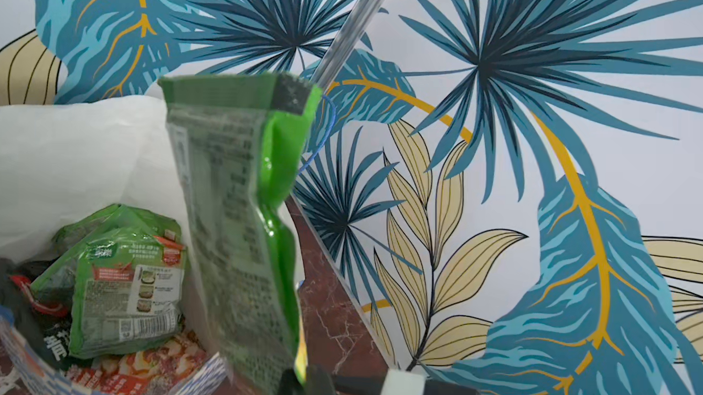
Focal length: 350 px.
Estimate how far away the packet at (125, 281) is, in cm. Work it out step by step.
Actual size ≈ 14.8 cm
Edges: (125, 227), (127, 353)
Size in pixels = √((127 − 125)² + (353 − 227)²) = 126 px
Depth = focal length × actual size / size in pixels = 350 × 14.8 / 126 = 41.1 cm
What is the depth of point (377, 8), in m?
0.723
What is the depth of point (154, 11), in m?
0.525
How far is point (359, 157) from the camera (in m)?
0.784
